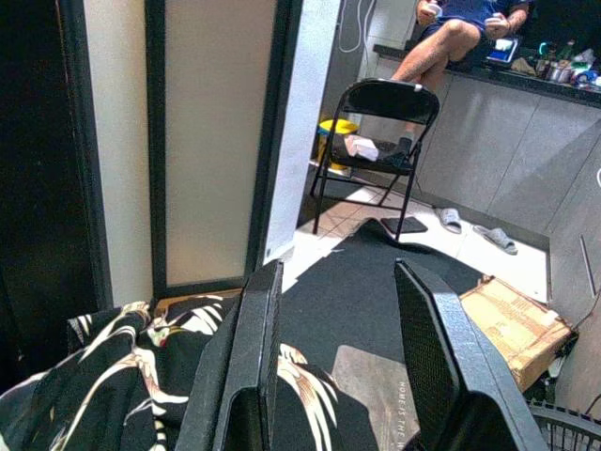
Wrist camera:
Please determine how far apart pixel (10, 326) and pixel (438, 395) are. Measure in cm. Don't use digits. forty-eight centimetres
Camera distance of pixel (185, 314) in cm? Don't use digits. thirty-seven centimetres
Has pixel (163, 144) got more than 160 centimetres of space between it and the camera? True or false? false
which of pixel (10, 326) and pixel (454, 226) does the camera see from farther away pixel (454, 226)
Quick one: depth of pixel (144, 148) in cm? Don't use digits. ninety-one centimetres
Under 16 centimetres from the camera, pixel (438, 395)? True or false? true
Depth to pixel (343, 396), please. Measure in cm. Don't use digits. thirty-one centimetres
